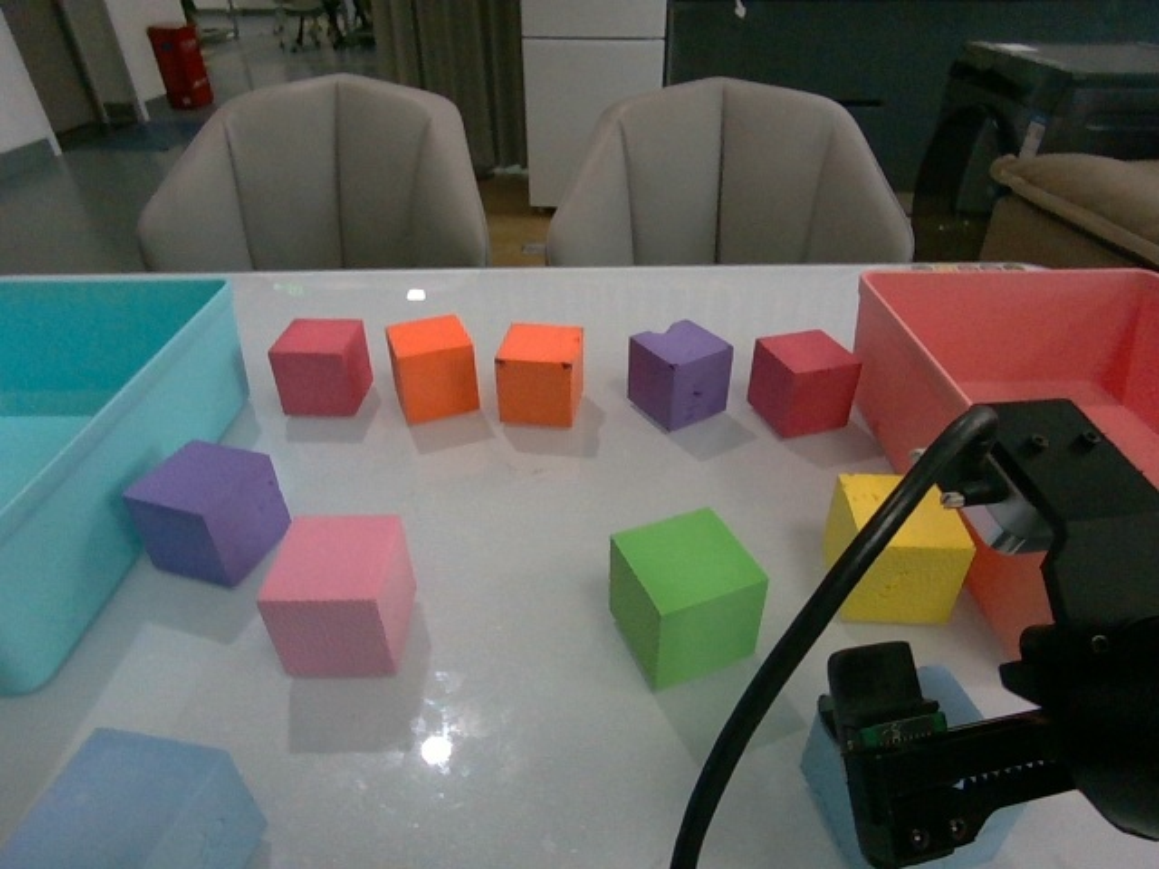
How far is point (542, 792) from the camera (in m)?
0.329
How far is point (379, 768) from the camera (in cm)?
33.9
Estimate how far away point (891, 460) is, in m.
0.527
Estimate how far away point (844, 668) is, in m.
0.208
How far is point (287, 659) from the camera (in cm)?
37.0
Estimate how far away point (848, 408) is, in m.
0.559
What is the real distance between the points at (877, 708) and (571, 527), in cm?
33.2
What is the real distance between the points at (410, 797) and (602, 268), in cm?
74.2
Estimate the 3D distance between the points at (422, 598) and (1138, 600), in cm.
33.9
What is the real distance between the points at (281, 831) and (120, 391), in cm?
26.6
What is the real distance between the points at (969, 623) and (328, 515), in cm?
41.1
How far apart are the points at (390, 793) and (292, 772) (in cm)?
5.2
